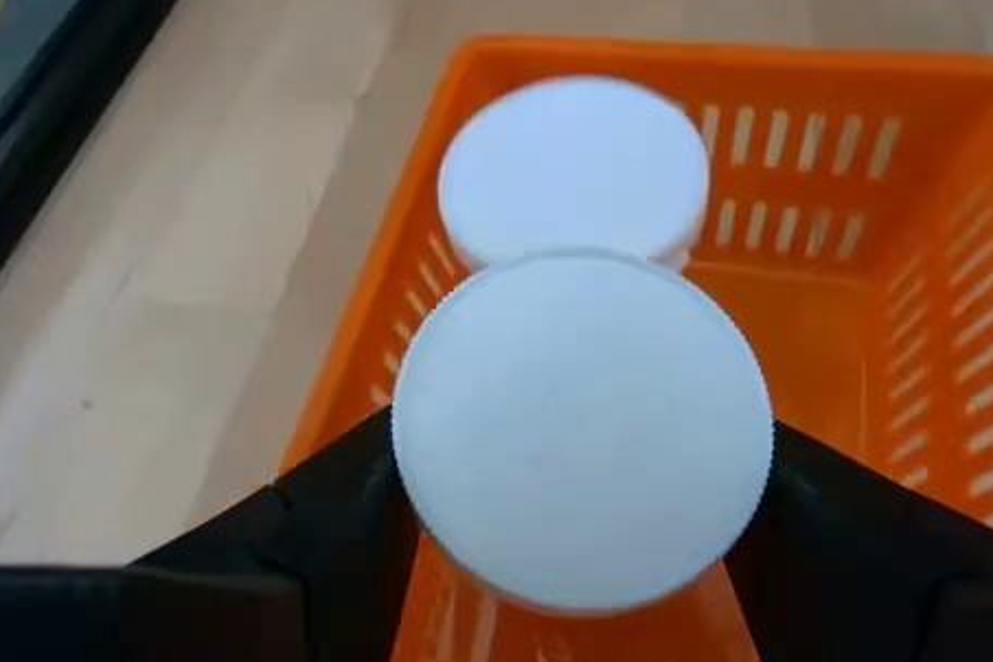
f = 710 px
Would the white cap at pixel (586, 417) make it through a 7cm-wide passage? Yes or no?
yes

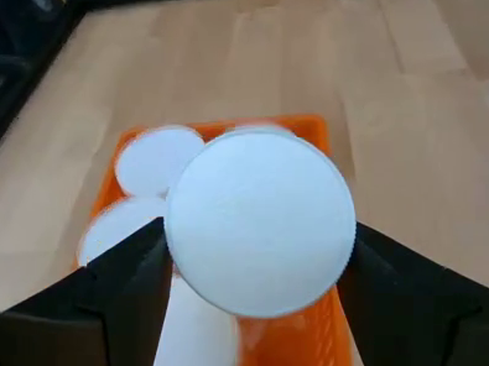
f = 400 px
Would the round white cap at pixel (260, 213) make it through a 10cm-wide passage? Yes or no?
yes

